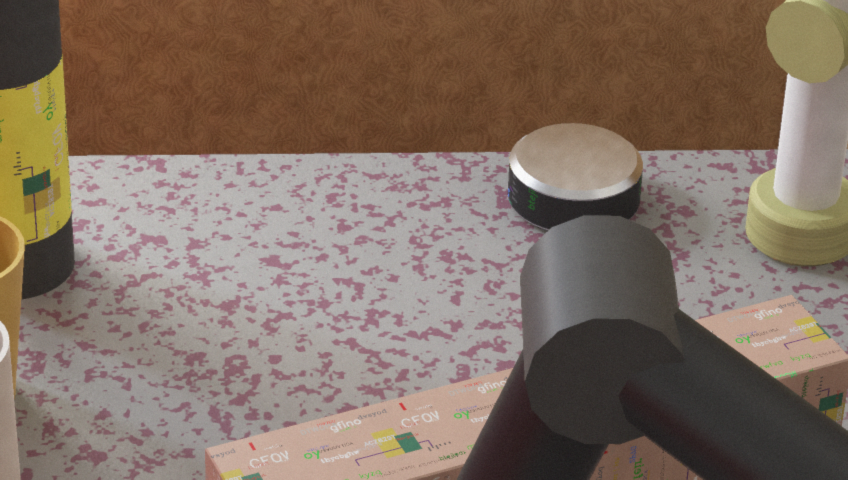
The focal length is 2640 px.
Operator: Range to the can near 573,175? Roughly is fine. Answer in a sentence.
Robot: The estimated depth of the can near 573,175 from the camera is 1.7 m.
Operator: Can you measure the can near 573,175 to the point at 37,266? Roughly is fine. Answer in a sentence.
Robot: A straight line from the can near 573,175 to the point at 37,266 would be 0.3 m long.
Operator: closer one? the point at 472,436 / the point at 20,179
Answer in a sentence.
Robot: Between the point at 20,179 and the point at 472,436, the nearer to the camera turns out to be the point at 472,436.
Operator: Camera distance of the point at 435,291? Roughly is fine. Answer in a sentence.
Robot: The point at 435,291 lies at roughly 1.6 m from the camera.
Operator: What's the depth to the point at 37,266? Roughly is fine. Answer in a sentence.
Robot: The distance between the lens and the point at 37,266 is 1.6 m.
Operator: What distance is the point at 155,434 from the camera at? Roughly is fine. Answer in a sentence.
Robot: From the lens, the point at 155,434 is about 1.5 m away.
